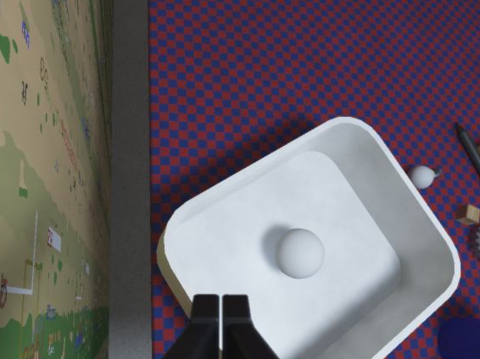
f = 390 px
Q1. Which is closer to your fingertips, the ball or the bin at 358,233?
A1. the ball

Q2. How far is it, along the gripper's heading, from the fingertips to point 402,337 in inches?
A2. 9.0 inches

Q3. Does the TCP fall short of point 191,251 after 5 inches along its heading? Write 1 for yes and 0 for no.
A3. 1

